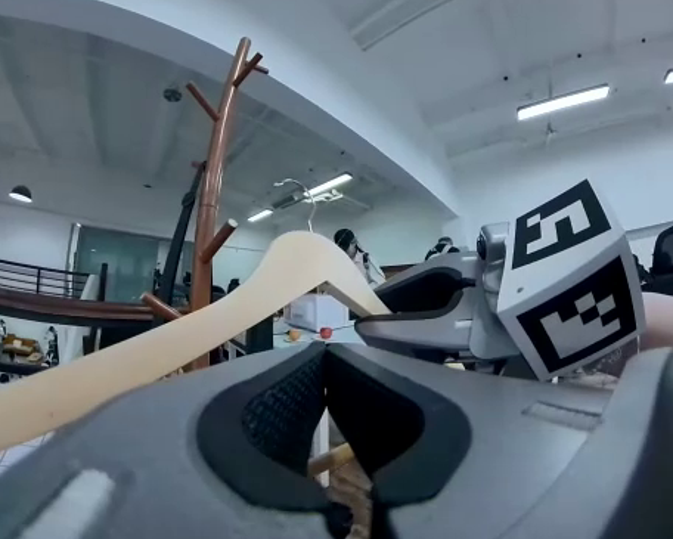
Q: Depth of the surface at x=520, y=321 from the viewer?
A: The camera is 0.3 feet from the surface at x=520, y=321.
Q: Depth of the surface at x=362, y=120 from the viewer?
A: The camera is 4.5 feet from the surface at x=362, y=120.
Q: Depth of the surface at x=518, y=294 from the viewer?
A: The camera is 0.3 feet from the surface at x=518, y=294.
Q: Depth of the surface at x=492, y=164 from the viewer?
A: The camera is 8.2 feet from the surface at x=492, y=164.
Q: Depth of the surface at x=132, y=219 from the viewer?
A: The camera is 10.0 feet from the surface at x=132, y=219.
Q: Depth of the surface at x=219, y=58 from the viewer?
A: The camera is 2.3 feet from the surface at x=219, y=58.
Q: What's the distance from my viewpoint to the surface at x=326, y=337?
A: Around 4.3 feet.
